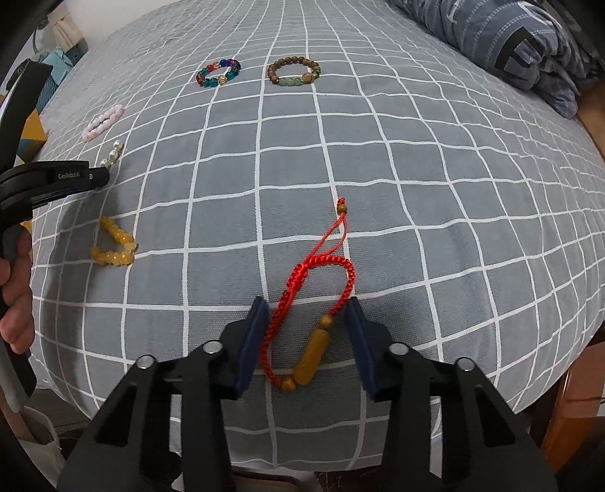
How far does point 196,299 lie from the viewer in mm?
120

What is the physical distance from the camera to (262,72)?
20.2 cm

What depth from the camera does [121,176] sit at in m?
0.155

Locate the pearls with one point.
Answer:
(114, 153)

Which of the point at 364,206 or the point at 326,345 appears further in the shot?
the point at 364,206

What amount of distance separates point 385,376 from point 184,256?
127mm

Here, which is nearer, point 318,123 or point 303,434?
point 303,434

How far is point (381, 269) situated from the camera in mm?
129

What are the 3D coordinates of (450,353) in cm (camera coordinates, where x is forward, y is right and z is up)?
(10.6, 8.2, -6.2)

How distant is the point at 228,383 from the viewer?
6.3 centimetres

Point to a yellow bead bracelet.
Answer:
(114,242)

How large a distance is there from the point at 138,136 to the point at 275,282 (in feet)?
0.681

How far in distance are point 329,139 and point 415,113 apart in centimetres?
9.7

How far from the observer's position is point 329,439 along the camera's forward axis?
0.306ft

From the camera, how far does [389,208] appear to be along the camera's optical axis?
144 millimetres

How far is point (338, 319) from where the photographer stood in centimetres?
11.6

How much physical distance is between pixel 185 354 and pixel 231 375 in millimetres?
62

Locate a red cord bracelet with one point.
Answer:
(314,303)

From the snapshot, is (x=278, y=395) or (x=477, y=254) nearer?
(x=278, y=395)

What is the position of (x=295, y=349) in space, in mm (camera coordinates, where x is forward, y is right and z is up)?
(110, -7, -53)
